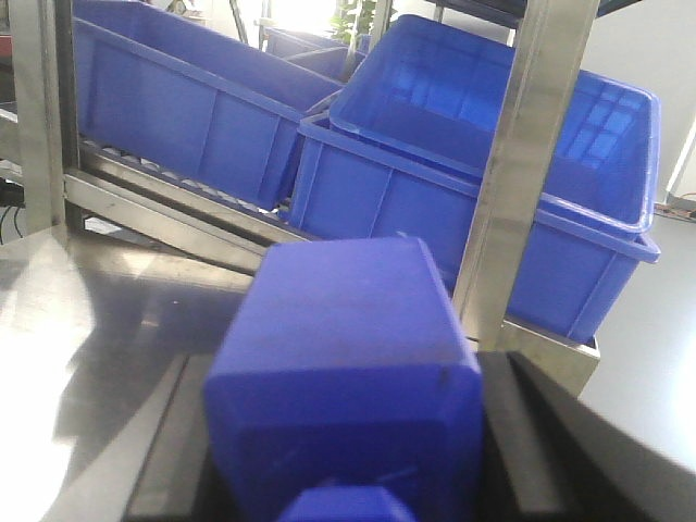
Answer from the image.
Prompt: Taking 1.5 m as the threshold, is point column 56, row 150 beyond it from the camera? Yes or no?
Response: no

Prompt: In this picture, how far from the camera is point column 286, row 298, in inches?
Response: It's about 3.8 in away.

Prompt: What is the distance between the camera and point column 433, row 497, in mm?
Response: About 83 mm.

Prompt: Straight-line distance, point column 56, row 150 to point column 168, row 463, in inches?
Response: Looks like 30.2 in.

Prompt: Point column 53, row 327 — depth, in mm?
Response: 547 mm, roughly.

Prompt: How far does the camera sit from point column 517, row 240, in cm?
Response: Around 60.6 cm.

